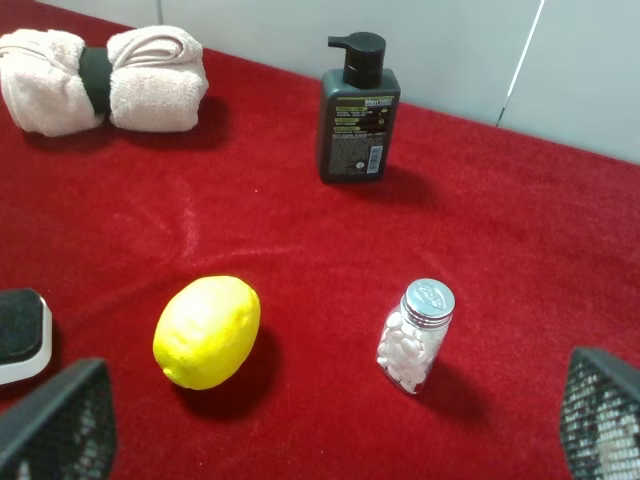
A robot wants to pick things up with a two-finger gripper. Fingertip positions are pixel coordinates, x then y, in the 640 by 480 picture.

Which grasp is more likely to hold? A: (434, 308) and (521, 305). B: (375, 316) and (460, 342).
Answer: B

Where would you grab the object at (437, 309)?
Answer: [[375, 313], [459, 344]]

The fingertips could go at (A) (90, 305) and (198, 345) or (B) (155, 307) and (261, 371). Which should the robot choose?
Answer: B

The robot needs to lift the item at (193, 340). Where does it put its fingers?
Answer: [[156, 316], [262, 356]]

